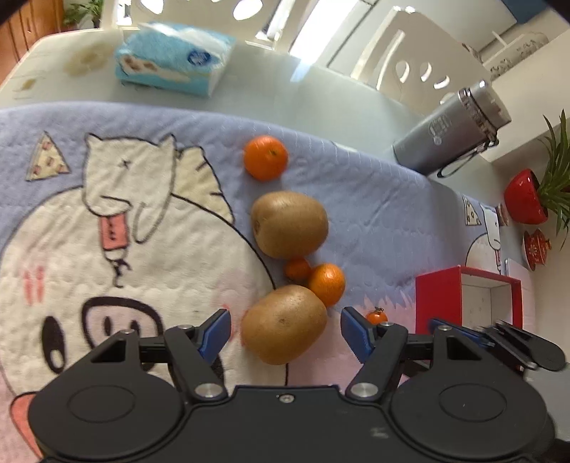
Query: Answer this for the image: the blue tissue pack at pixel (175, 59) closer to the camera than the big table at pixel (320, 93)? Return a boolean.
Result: true
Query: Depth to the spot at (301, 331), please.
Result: 18.5 centimeters
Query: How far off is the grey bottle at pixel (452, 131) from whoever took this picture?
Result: 27.5 centimeters
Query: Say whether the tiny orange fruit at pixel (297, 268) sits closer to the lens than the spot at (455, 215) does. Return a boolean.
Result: true
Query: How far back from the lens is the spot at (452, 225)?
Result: 34.6 centimeters
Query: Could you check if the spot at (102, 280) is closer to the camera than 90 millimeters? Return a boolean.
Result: false
